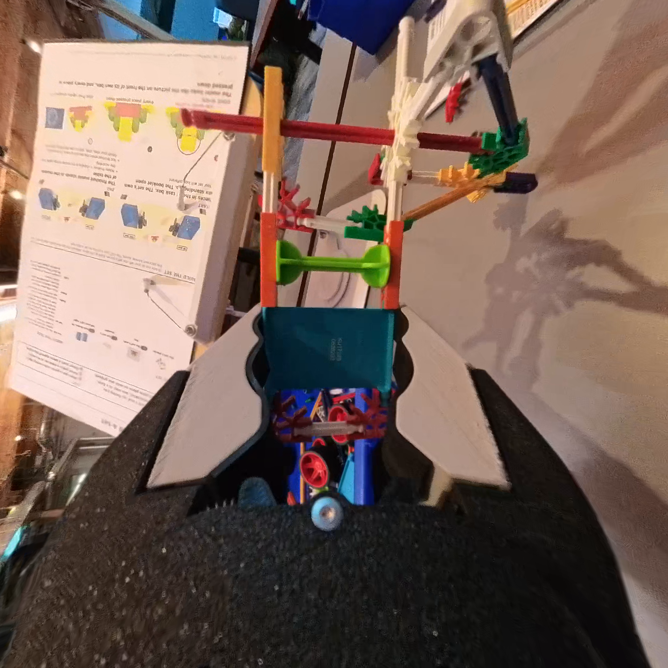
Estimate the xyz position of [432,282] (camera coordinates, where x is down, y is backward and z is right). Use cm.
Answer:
(-4.7, -25.6, 9.0)

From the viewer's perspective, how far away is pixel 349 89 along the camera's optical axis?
1.534 feet

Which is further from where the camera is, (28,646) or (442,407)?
(442,407)

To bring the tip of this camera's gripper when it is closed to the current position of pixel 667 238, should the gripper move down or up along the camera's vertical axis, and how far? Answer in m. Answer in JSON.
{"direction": "up", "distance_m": 0.031}

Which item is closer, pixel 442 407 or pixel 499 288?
pixel 442 407

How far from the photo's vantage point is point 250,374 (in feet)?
0.29

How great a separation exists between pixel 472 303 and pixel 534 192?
83mm

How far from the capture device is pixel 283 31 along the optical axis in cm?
183.9

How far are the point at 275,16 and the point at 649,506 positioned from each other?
8.942 ft

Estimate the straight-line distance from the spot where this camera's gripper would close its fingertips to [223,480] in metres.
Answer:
0.10

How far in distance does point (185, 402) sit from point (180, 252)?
27.6cm

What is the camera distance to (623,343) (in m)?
0.14

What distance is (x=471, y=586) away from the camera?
0.04 meters

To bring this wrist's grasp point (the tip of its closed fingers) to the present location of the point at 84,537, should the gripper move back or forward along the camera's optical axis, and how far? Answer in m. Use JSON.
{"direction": "back", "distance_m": 0.100}

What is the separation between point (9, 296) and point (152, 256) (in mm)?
5529

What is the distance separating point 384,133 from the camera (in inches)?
4.52

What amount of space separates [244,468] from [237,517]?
16mm

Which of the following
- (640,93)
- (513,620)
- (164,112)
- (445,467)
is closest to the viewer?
(513,620)

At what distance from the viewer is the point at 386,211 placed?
0.33 metres

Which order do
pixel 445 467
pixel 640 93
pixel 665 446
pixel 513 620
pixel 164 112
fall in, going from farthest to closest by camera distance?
pixel 164 112 → pixel 640 93 → pixel 665 446 → pixel 445 467 → pixel 513 620

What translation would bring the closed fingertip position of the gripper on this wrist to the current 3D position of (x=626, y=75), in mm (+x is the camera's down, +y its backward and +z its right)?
(-131, -7, 166)

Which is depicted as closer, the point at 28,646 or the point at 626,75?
the point at 28,646

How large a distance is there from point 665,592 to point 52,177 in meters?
0.61

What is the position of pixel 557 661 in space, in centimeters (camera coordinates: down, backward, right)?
(4.3, -3.6, 2.9)

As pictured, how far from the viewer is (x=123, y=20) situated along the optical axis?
497.6cm

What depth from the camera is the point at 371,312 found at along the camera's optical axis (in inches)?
5.03

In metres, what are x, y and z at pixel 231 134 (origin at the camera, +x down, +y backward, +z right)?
(-0.184, -0.258, -0.094)
